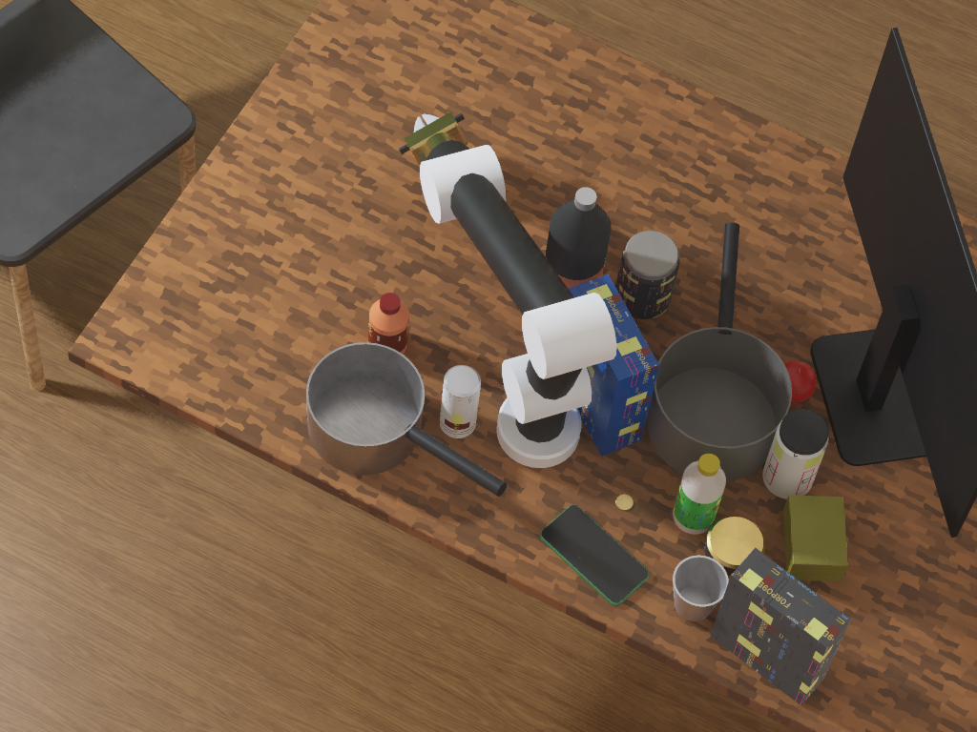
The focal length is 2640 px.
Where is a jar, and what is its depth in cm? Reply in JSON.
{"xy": [648, 274], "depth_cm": 386.8}
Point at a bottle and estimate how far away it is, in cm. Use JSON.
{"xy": [389, 322], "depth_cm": 383.4}
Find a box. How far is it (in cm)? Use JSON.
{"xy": [779, 626], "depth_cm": 355.9}
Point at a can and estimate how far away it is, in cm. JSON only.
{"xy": [460, 401], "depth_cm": 375.4}
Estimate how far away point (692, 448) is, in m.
3.772
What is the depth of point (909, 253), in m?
3.688
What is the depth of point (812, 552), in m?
3.742
